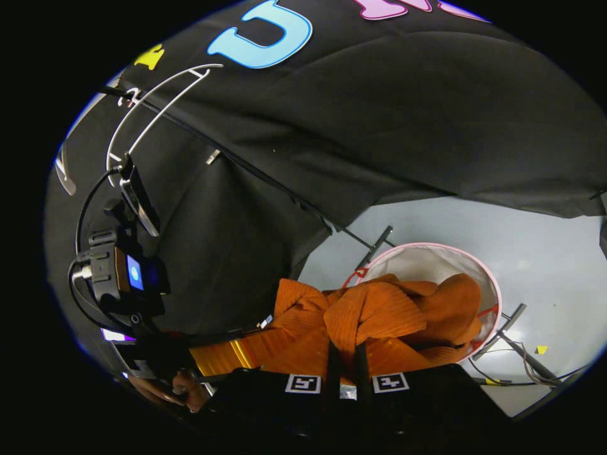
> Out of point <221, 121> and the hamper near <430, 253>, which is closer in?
the hamper near <430, 253>
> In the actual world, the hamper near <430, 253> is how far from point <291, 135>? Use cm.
66.3 cm
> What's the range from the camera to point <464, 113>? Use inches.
11.7 in
